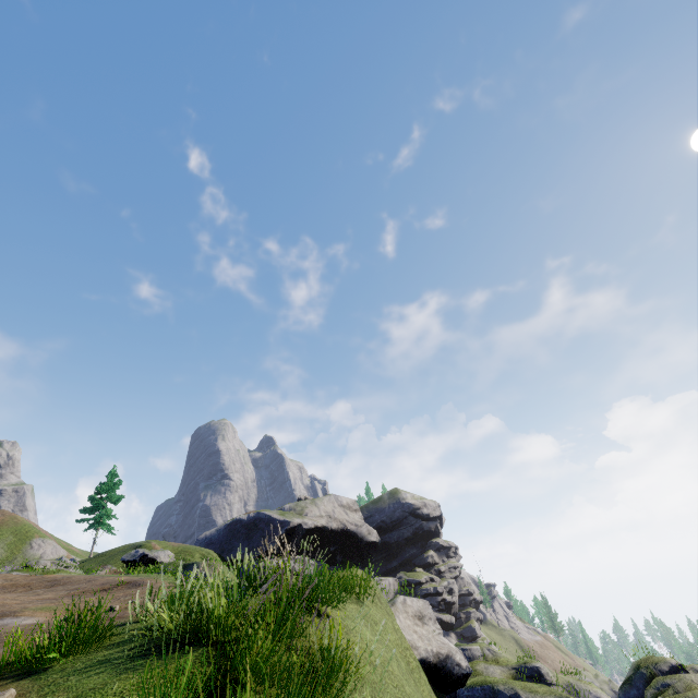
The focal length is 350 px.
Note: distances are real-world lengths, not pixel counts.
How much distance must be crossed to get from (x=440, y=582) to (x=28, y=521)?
68054 mm

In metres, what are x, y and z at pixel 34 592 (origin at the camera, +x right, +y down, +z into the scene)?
(-14.34, 11.11, 15.91)

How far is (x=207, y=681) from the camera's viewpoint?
12.1ft

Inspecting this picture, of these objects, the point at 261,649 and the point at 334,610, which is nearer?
the point at 261,649

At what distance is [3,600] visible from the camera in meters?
12.5

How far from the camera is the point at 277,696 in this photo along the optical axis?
3.51m

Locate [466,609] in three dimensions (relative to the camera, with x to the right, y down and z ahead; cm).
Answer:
(2099, 4656, 6247)

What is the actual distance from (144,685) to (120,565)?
41.9 metres

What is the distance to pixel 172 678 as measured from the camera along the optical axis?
3.89 meters

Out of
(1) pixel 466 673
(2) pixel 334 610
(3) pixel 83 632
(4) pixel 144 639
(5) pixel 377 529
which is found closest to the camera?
(3) pixel 83 632

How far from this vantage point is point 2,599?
12602 mm

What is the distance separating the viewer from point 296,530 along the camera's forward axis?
47875 mm

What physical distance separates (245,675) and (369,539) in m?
58.2

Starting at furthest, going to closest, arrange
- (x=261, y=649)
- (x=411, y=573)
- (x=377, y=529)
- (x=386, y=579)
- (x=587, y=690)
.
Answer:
(x=377, y=529) > (x=411, y=573) > (x=386, y=579) > (x=587, y=690) > (x=261, y=649)

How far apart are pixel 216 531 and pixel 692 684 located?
1949 inches

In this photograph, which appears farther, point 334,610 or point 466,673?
point 466,673

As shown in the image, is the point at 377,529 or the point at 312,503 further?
the point at 377,529

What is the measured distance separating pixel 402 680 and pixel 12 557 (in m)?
62.5

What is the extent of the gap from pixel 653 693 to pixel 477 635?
5187 cm

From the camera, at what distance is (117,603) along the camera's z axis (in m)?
11.3

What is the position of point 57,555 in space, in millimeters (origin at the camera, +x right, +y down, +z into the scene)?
(-41065, 29091, 49125)

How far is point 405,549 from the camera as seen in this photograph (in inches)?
2468

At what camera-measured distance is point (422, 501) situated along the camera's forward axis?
67.0 m
